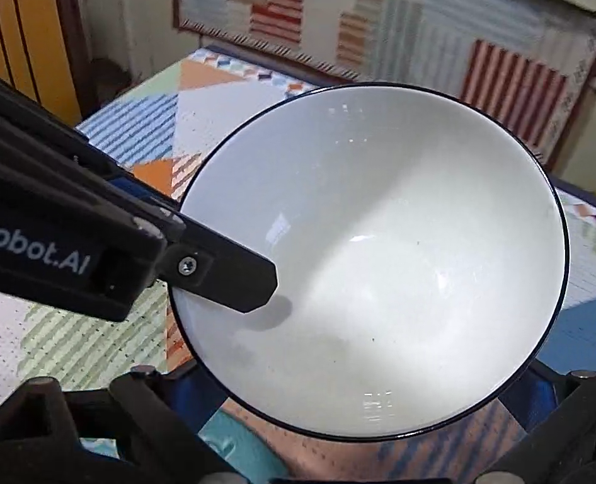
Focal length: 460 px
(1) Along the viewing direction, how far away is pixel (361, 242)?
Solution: Estimated at 0.168m.
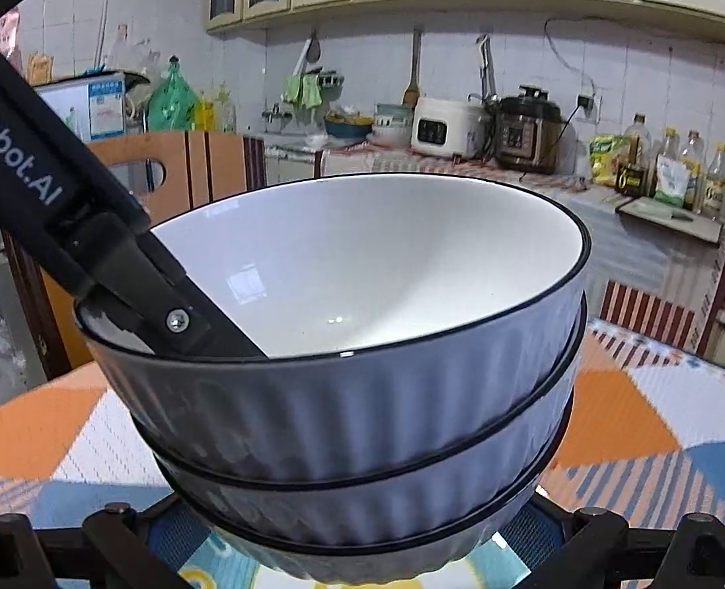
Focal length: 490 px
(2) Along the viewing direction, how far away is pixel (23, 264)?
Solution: Estimated at 0.520m.
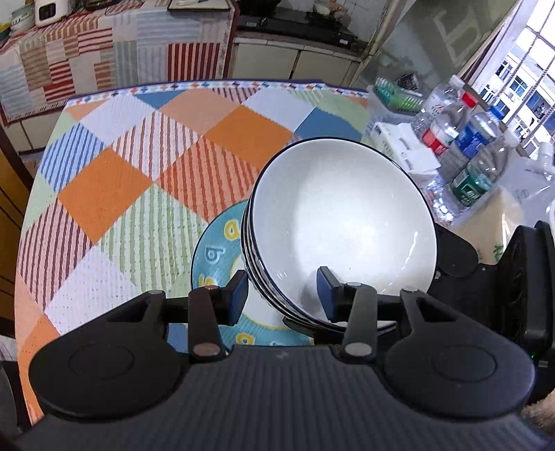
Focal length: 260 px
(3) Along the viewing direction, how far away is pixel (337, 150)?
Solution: Estimated at 0.157m.
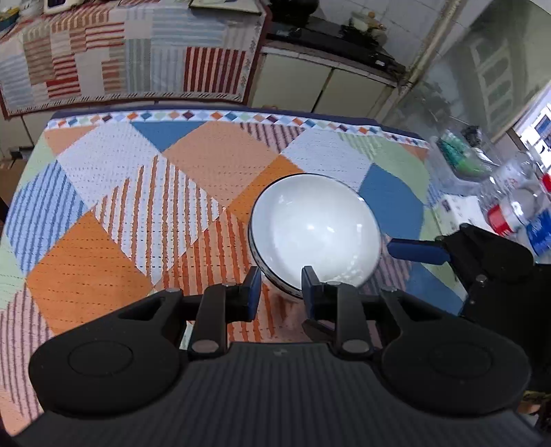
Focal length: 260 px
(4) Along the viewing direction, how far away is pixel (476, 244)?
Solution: Estimated at 0.149m.
